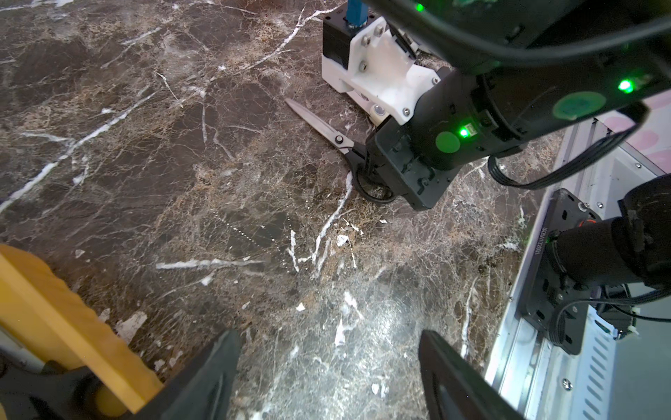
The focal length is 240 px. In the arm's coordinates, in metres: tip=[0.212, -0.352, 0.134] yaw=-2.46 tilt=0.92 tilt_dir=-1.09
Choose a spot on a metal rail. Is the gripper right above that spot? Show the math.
Metal rail: pixel (526, 328)
Going straight down, the gripper lands at: (293, 332)
Offset right in the image ≈ 0.251 m
Offset up in the image ≈ 0.001 m
Image right, in the arm's axes = (cos(yaw), sin(yaw)) = (cos(-2.46), sin(-2.46)) = (-0.777, -0.630)
Image up, in the arm's axes = (-sin(yaw), cos(yaw)) = (0.630, -0.777)
Move = offset right × image right + offset up × image up = 0.251 × (-0.777, -0.630) + 0.001 × (0.630, -0.777) = (-0.194, -0.159) m
New position = tip + move = (0.212, -0.352) + (-0.194, -0.159) = (0.018, -0.511) m
Length of the move = √((-0.194)² + (-0.159)²) = 0.251 m
Lined up (within 0.02 m)? 0.251 ≥ 0.02, so no
